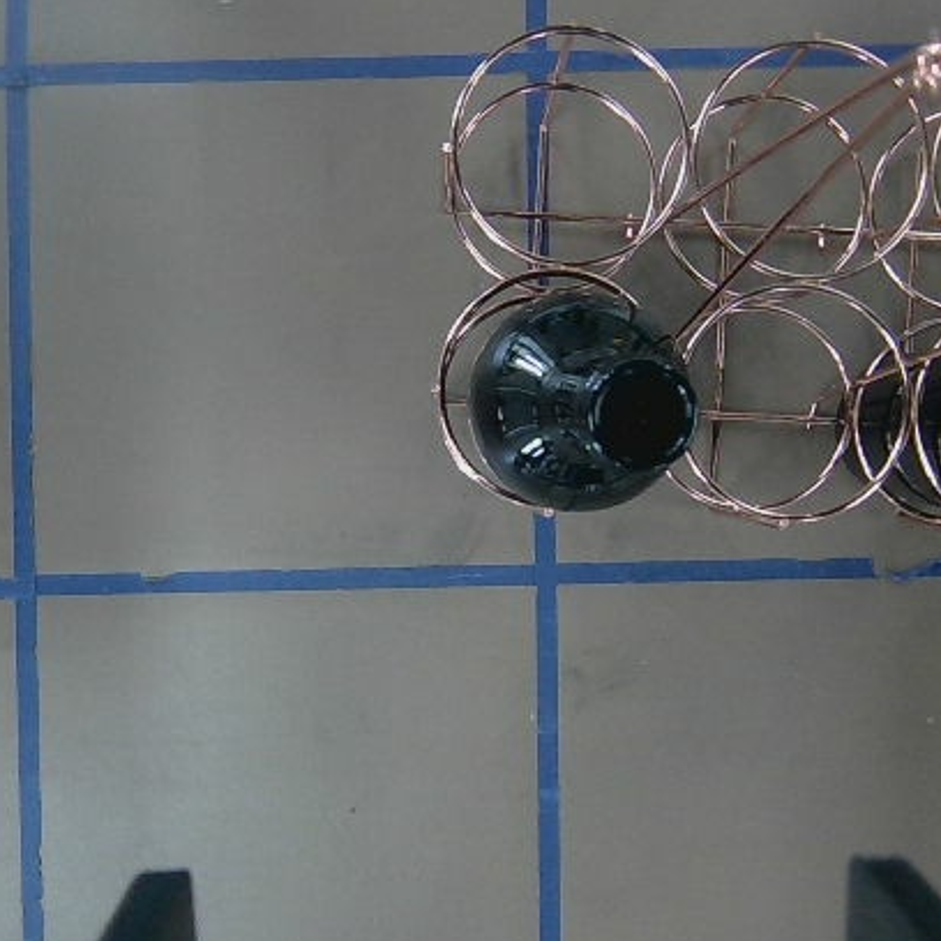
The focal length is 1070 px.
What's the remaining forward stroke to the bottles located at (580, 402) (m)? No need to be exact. 0.10 meters
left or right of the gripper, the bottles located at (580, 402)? right
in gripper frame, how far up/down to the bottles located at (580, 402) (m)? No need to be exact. up 0.07 meters
